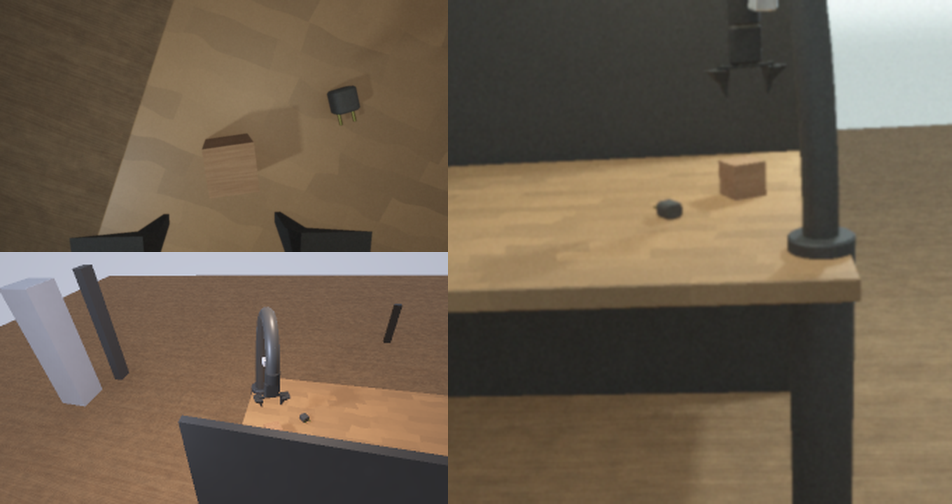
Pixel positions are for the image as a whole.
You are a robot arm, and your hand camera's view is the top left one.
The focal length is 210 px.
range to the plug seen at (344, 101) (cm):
27.6
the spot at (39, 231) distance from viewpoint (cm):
98.1
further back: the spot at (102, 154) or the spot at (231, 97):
spot at (102, 154)
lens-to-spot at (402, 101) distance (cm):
30.3
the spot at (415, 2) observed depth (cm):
28.5
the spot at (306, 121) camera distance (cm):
30.5
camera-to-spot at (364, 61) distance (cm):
29.5
